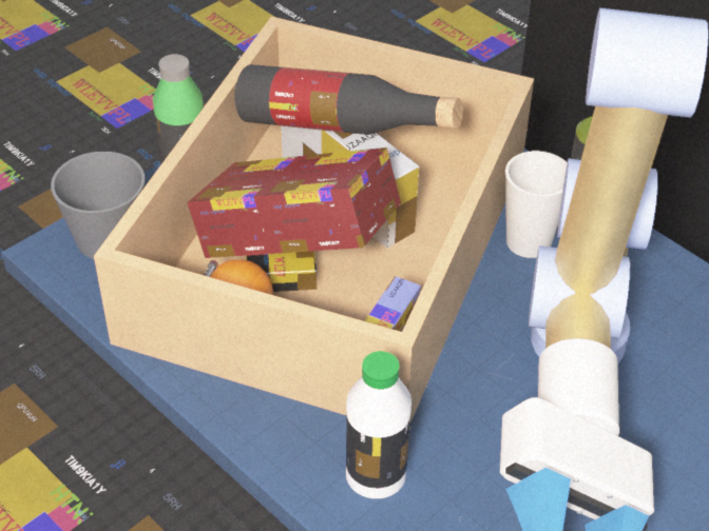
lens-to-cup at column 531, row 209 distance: 126 centimetres
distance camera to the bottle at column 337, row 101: 125 centimetres
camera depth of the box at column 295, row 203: 117 centimetres
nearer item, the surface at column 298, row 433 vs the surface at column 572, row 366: the surface at column 572, row 366
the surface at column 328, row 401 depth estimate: 117 centimetres
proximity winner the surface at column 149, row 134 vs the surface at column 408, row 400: the surface at column 408, row 400
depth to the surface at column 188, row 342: 119 centimetres
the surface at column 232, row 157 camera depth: 137 centimetres
